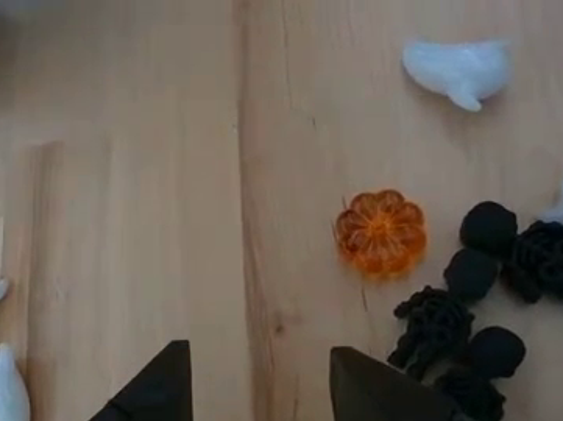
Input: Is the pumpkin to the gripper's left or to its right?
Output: right
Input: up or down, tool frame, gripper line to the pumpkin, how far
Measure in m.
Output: 0.024 m up
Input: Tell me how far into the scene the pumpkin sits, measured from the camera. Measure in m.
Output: 0.130 m
